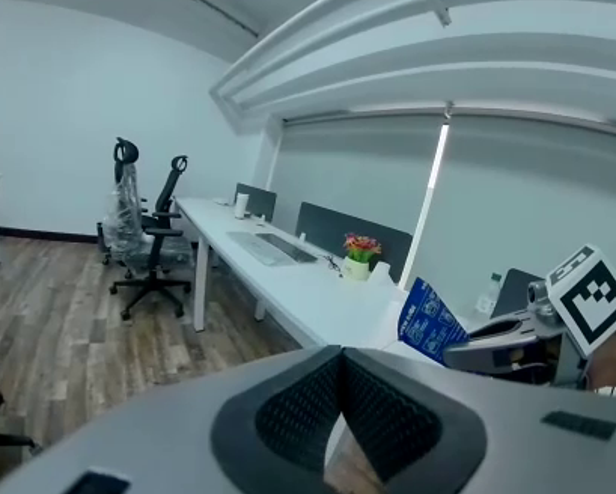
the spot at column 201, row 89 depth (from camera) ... 236 cm
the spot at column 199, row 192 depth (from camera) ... 277 cm
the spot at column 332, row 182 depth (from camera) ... 174 cm
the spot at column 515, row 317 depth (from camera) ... 19 cm
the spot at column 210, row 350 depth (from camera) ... 136 cm
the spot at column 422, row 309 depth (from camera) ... 24 cm
